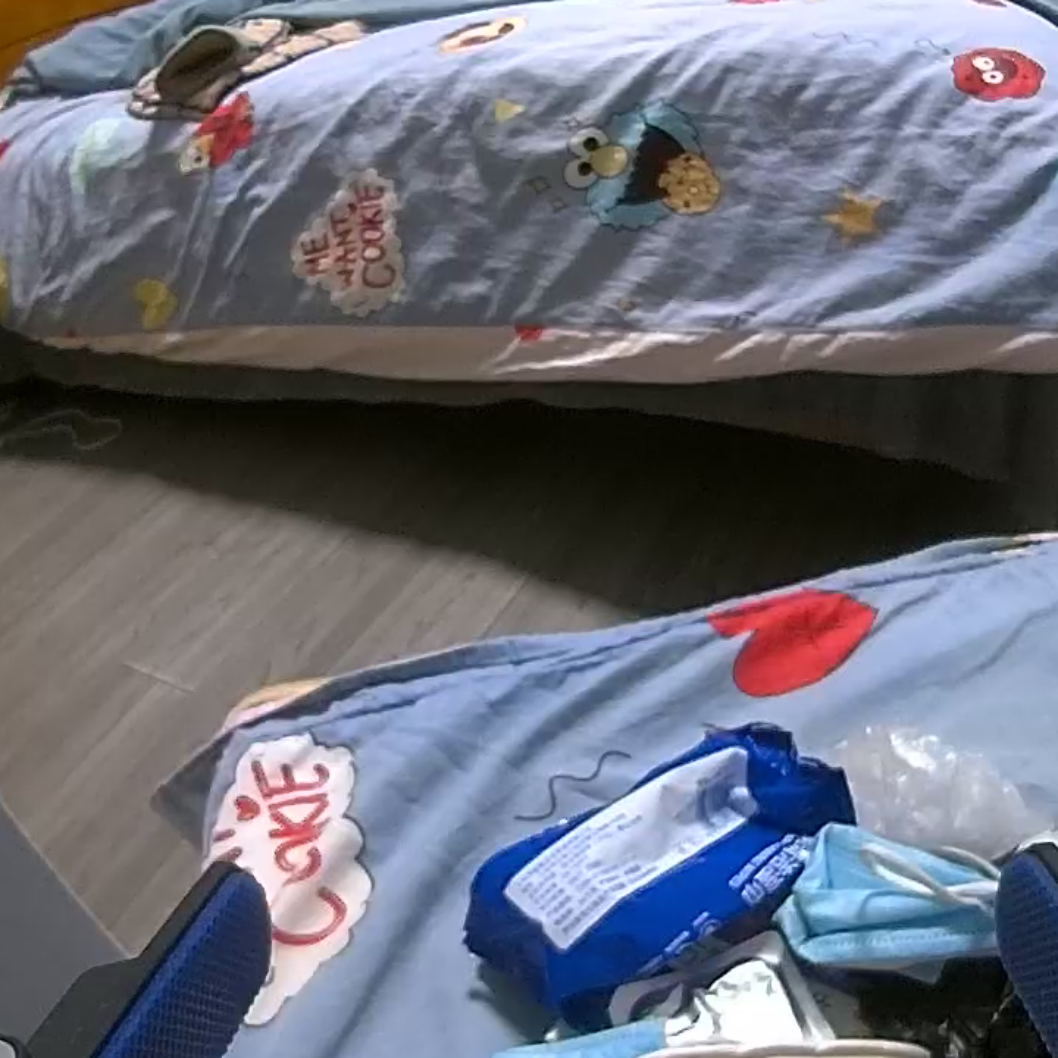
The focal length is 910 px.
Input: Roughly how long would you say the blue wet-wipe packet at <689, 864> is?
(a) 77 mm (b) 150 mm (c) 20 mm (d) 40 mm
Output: (b) 150 mm
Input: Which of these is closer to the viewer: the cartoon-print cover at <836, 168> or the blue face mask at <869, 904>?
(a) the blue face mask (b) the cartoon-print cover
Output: (a) the blue face mask
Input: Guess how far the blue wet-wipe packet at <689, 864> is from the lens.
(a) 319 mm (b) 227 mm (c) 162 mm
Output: (a) 319 mm
